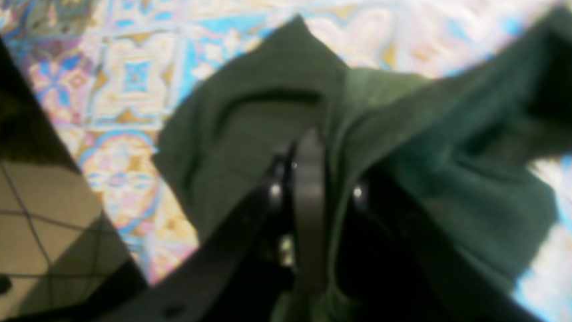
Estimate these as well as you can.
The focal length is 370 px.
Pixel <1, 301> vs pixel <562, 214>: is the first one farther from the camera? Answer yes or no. Yes
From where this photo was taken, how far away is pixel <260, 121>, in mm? 242
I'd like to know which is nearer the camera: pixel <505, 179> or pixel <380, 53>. pixel <505, 179>
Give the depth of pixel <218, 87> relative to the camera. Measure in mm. 283
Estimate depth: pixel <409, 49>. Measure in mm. 238
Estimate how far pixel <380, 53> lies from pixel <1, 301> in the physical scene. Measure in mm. 1528
